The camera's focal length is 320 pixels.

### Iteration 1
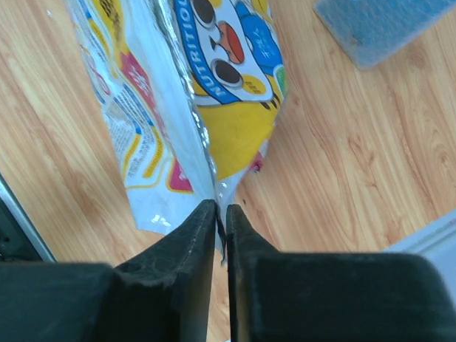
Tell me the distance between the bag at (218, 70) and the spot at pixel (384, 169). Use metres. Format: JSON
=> {"result_m": 0.347}
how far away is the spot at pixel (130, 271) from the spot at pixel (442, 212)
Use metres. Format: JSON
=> {"result_m": 0.553}
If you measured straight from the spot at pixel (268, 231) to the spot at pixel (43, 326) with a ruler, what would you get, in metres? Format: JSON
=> {"result_m": 0.424}
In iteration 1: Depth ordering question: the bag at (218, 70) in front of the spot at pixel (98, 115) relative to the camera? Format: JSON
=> {"result": true}
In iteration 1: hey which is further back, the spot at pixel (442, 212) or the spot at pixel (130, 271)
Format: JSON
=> {"result": "spot at pixel (442, 212)"}

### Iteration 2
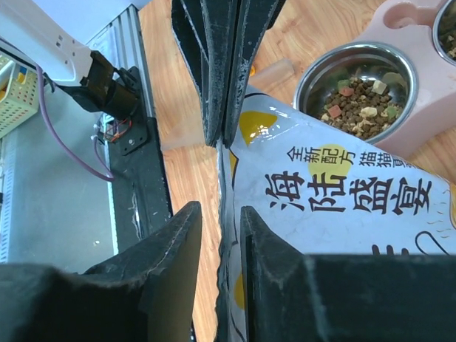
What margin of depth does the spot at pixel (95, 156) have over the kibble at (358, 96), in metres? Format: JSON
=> {"result_m": 0.279}
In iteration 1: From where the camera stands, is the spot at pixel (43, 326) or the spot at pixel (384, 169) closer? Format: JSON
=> {"result": "spot at pixel (43, 326)"}
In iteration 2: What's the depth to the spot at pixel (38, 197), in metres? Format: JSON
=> {"result_m": 0.729}
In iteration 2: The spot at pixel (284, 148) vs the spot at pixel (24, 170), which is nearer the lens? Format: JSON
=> {"result": "spot at pixel (284, 148)"}
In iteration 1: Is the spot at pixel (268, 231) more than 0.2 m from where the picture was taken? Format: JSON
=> {"result": true}
